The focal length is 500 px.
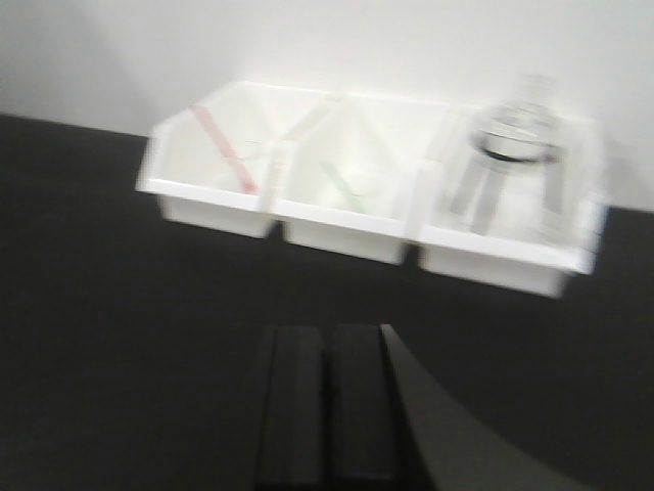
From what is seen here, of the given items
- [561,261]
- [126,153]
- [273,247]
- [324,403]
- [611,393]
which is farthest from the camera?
[126,153]

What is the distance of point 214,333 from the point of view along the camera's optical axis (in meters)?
0.465

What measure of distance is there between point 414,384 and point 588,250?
418 mm

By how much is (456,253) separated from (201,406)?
275 mm

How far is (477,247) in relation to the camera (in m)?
0.474

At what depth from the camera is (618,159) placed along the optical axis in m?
0.612

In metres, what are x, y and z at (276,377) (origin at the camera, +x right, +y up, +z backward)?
(-0.009, -0.028, -0.095)

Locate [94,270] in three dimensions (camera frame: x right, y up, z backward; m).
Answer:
(-0.249, -0.044, -0.543)

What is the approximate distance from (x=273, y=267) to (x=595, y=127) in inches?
15.80

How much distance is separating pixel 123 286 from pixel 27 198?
26.2 centimetres

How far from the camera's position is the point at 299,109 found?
703mm

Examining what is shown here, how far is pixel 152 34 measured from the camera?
743 mm

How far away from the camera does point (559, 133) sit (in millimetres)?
598

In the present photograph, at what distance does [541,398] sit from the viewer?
1.328 feet

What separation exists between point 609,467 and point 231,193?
1.358ft

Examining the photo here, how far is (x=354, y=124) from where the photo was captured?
68.3 cm

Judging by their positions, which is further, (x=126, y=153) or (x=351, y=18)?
(x=126, y=153)

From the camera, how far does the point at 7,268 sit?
54.7cm

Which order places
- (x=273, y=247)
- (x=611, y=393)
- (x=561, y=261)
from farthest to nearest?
(x=273, y=247) > (x=561, y=261) > (x=611, y=393)

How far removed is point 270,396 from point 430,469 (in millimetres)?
33

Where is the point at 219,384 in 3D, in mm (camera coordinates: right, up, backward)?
(-89, -128, -417)

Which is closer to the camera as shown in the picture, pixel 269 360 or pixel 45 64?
pixel 269 360
